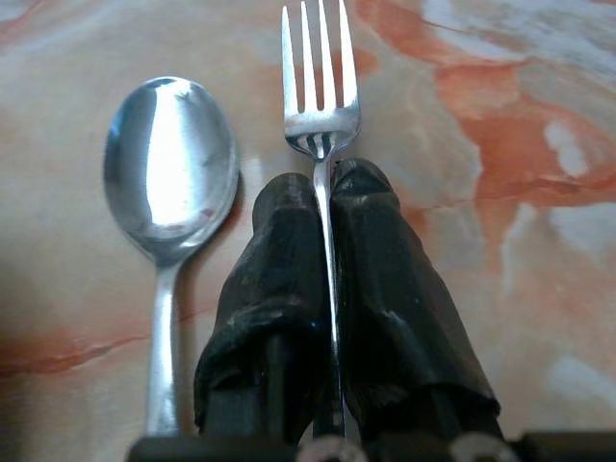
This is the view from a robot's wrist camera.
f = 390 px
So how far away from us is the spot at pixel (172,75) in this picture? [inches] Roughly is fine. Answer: 6in
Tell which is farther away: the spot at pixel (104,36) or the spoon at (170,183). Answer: The spot at pixel (104,36)
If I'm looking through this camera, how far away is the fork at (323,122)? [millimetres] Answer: 121mm
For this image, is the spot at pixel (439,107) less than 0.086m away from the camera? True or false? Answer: False
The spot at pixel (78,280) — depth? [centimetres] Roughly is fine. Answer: 11cm
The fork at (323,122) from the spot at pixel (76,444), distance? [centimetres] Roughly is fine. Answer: 11cm
